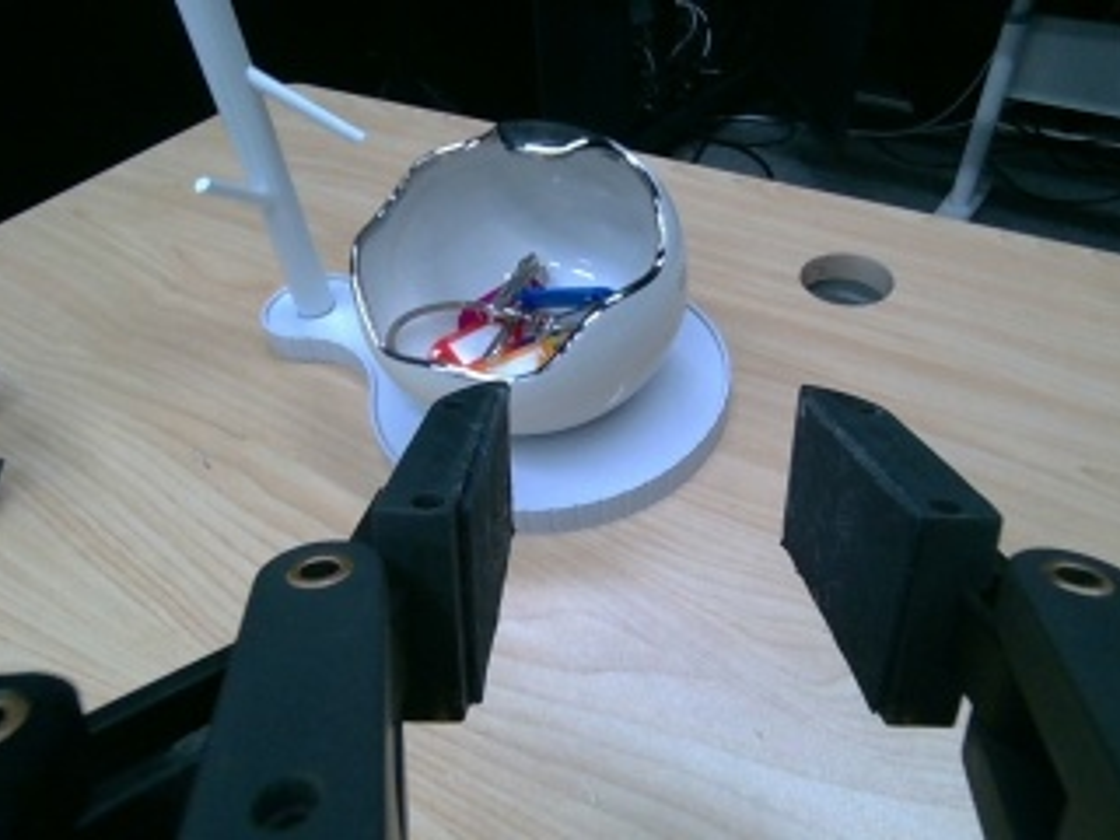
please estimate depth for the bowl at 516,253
Around 36.8 cm.
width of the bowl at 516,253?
I'd say 13.2 cm.
